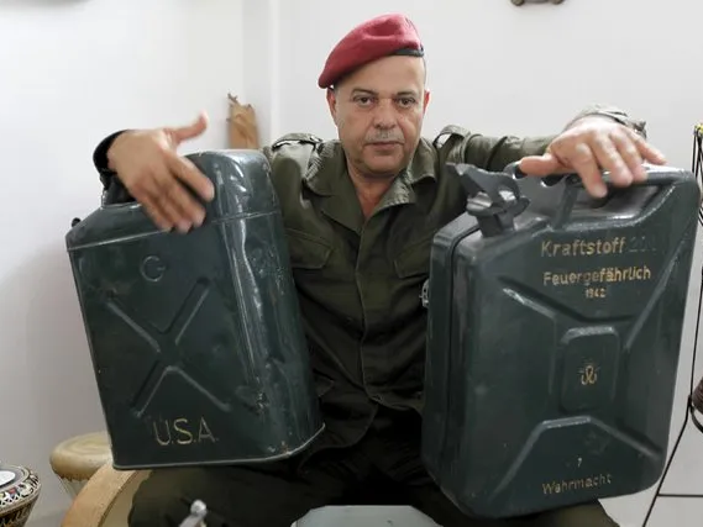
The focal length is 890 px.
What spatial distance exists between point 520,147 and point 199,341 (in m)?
0.79

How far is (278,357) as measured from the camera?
140cm

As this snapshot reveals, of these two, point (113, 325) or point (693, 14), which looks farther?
point (693, 14)

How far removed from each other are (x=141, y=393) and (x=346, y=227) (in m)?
0.57

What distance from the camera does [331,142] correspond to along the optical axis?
195 cm

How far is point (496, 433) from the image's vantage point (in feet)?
4.20

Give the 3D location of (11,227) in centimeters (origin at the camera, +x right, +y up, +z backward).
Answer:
(-88, 9, -231)

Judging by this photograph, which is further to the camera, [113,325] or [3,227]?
[3,227]

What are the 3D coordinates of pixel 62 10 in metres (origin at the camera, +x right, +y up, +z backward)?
(-0.75, 0.66, -2.32)

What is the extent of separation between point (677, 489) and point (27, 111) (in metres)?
1.93

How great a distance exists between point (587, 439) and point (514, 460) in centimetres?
12

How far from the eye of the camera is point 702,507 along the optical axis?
2.28 meters

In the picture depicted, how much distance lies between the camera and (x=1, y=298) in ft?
7.60

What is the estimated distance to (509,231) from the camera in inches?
48.1

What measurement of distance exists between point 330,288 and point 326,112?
45.0 inches

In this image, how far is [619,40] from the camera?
2.14 meters

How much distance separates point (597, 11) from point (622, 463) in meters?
1.24

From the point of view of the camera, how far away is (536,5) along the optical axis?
2.26 m

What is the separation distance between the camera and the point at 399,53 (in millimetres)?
1791

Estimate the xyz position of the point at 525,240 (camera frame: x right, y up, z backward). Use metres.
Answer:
(0.24, 0.03, -1.22)

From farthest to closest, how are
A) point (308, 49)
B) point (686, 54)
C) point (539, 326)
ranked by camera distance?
point (308, 49) → point (686, 54) → point (539, 326)

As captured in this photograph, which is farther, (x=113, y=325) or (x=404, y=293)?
(x=404, y=293)

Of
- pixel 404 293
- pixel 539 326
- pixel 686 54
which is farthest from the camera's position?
pixel 686 54
